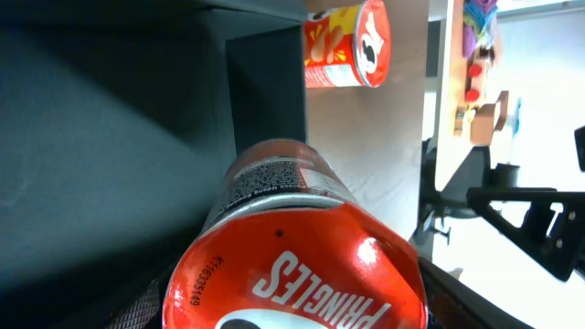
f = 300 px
How far is point (273, 45) away from point (106, 272)? Report lengths in millimeters. A rough figure will do. About 191 millimeters
what depth is point (106, 272) at
Report lengths in millimeters. A rough figure will do. About 189 millimeters
Give me the depth of point (273, 45). Report lengths in millimeters. A rough figure will do. About 216 millimeters
